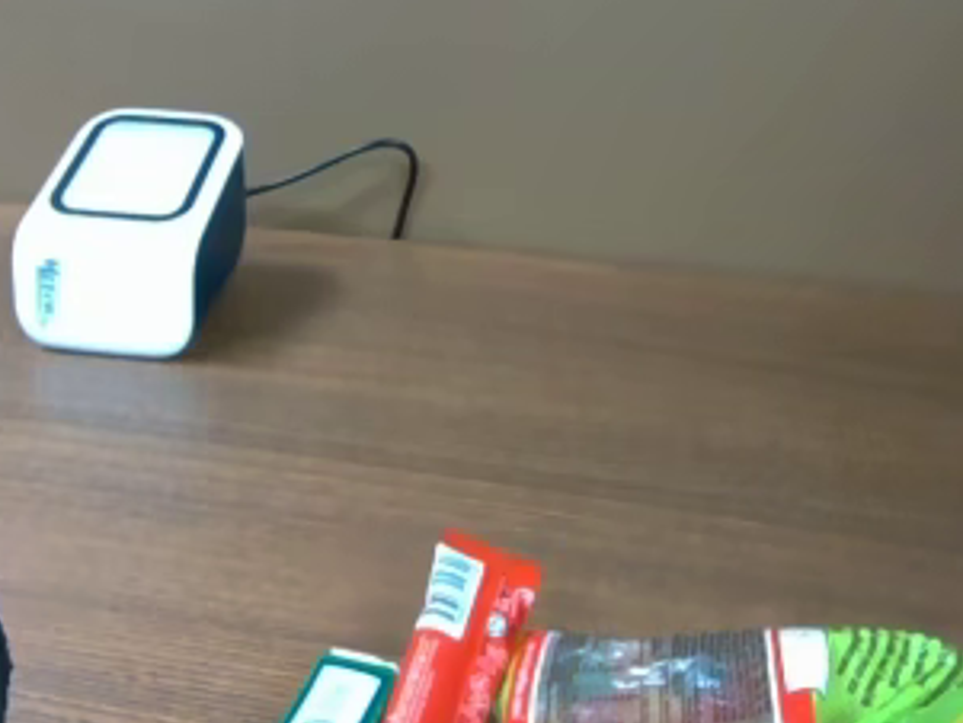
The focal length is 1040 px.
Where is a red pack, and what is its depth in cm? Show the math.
Location: (484, 580)
Edges: (395, 691), (483, 721)
Apparent size = √((483 - 395)² + (721 - 691)²) = 93 px
Actual size ≈ 2.3 cm
Depth = focal length · actual size / apparent size = 1040 · 2.3 / 93 = 25.7 cm
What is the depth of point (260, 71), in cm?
62.2
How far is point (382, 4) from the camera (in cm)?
59.7
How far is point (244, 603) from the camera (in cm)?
35.8
